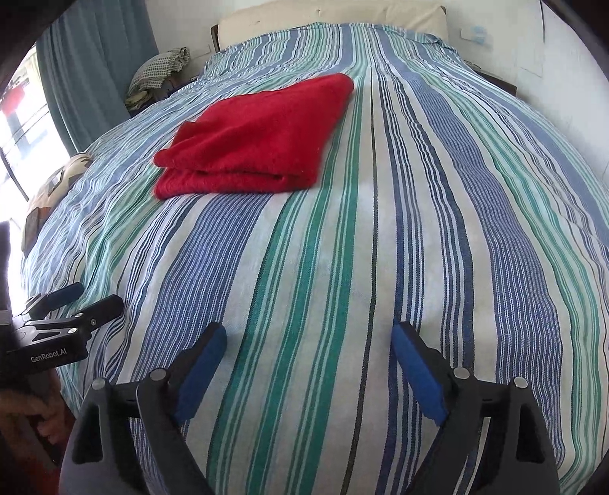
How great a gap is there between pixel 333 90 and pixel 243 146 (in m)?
0.160

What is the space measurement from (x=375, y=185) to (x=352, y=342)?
0.365ft

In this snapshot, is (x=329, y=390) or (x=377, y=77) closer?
(x=329, y=390)

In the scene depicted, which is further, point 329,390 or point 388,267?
point 388,267

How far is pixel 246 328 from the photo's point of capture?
0.373 feet

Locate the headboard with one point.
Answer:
[331, 15]

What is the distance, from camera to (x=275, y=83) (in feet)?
1.426

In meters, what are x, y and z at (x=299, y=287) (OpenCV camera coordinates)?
(-0.003, 0.014, 0.122)

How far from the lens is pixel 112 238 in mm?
184

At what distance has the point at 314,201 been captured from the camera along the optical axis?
15.7 centimetres

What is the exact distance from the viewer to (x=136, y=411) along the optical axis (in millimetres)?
50

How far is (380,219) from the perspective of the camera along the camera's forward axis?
5.46 inches

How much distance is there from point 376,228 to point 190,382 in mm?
123

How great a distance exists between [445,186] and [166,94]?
7.872 feet

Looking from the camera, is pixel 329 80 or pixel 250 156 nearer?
pixel 250 156

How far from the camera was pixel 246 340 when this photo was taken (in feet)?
0.362

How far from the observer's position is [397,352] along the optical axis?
9.3 centimetres

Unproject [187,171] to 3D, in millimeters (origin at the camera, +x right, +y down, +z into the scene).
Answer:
(-119, -90, 200)
